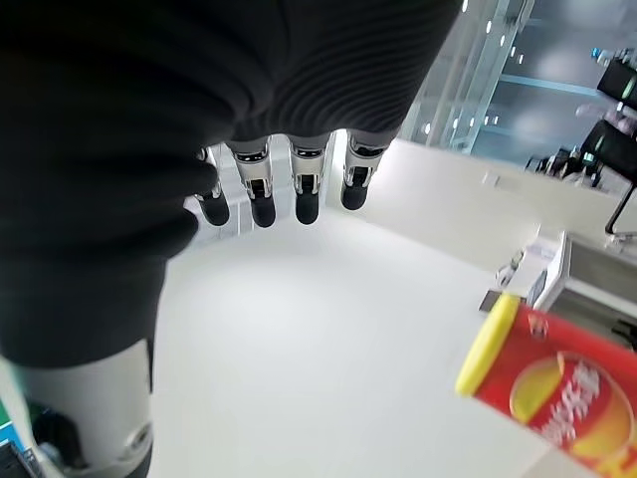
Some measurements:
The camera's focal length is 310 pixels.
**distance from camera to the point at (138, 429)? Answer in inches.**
2.7 inches.

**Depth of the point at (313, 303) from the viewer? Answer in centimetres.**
143.2 centimetres.

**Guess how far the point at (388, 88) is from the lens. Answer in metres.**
0.076 metres.

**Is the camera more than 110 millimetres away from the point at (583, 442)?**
Yes.

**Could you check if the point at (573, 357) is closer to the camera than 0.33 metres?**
Yes.

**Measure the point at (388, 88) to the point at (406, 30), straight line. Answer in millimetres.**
16 millimetres.

